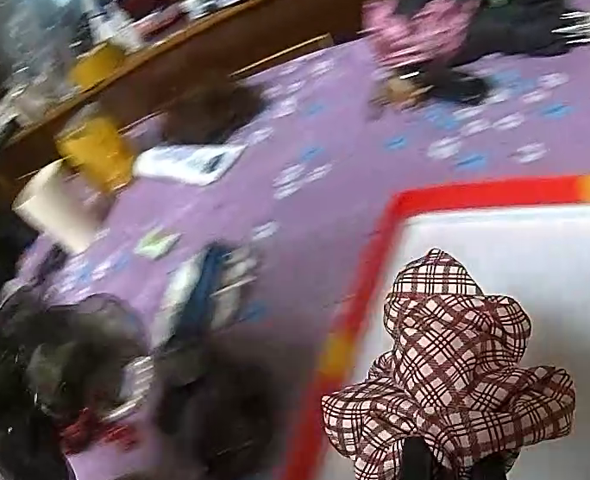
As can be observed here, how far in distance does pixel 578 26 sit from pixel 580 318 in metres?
0.331

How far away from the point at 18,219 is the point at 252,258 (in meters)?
1.241

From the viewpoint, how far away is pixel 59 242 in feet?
2.099

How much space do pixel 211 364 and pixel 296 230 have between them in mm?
139

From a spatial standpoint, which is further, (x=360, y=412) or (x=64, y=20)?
(x=64, y=20)

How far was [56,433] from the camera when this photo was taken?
0.190 metres

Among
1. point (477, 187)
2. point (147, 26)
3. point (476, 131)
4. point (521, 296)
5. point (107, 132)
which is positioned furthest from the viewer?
point (147, 26)

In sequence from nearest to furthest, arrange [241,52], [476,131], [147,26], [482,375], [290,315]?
1. [482,375]
2. [290,315]
3. [476,131]
4. [241,52]
5. [147,26]

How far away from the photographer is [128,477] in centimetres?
35.2

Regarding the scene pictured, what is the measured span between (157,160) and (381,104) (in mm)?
290

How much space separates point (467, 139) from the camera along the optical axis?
415mm

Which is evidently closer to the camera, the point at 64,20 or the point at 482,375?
the point at 482,375

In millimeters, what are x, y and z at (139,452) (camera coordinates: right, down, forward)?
(-123, 149, 362)

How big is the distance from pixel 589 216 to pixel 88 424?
0.418 metres

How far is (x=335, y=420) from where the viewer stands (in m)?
0.132

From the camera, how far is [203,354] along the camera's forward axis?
0.375m

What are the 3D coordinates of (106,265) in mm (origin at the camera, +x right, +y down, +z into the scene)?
(-216, 22, 576)

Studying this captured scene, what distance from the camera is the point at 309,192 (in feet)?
1.537

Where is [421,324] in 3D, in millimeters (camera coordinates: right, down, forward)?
(32, 21, 131)

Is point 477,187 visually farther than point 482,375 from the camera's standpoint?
Yes

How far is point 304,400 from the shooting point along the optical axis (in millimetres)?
319

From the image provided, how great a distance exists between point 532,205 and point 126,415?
0.340 m

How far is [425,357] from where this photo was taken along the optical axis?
0.402 ft
